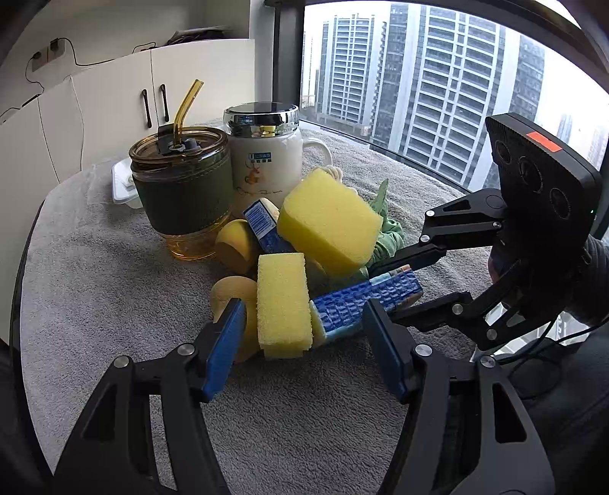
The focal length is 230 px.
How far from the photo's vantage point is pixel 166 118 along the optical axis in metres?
0.57

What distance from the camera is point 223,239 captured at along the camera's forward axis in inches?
7.14

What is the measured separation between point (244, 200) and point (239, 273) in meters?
0.07

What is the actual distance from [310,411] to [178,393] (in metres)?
0.10

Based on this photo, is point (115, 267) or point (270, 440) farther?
point (115, 267)

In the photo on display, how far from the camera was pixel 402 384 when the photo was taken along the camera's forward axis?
0.06 meters

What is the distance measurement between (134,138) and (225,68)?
381 millimetres

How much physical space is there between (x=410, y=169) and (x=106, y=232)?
50.4cm

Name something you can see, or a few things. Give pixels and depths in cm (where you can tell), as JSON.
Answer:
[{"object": "grey towel", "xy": [95, 274]}, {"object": "upright narrow yellow sponge", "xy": [282, 304], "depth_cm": 11.2}, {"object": "straw", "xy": [182, 112], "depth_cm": 14.9}]

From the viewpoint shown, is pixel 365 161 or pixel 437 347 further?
pixel 365 161

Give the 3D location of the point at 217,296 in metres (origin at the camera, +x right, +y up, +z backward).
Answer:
(-0.057, -0.036, -0.146)

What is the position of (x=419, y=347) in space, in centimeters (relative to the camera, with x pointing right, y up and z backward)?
(4.4, -3.9, -7.4)

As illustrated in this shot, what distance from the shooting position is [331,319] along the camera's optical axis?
0.12 metres

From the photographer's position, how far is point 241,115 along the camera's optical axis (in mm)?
179

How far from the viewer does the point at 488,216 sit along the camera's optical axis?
0.14 m

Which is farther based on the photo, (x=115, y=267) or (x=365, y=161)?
(x=365, y=161)

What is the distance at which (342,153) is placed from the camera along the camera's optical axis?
0.42 m

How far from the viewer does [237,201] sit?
230 mm
